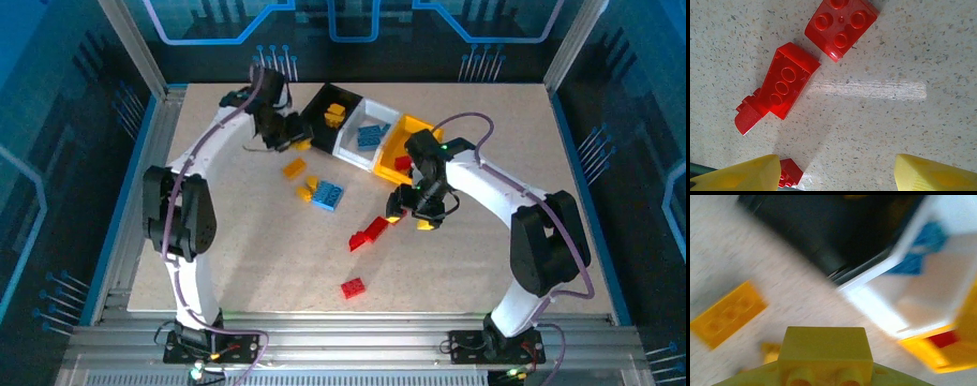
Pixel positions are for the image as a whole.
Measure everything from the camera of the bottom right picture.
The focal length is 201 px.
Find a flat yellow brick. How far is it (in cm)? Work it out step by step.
Pixel: (727, 313)
Edges: (699, 338), (757, 292)
Span in the image = √((757 - 699)² + (338 - 292)²) = 74 px
Actual span ≈ 6.2 cm
Distance = focal length × actual span / span in the image = 201 × 6.2 / 74 = 16.8 cm
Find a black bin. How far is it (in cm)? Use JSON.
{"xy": [812, 242], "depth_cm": 17.8}
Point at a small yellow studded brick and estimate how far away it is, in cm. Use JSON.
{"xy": [828, 352], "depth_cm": 6.8}
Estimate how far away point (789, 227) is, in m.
0.168
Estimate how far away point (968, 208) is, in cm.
23.8
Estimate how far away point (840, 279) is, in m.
0.202
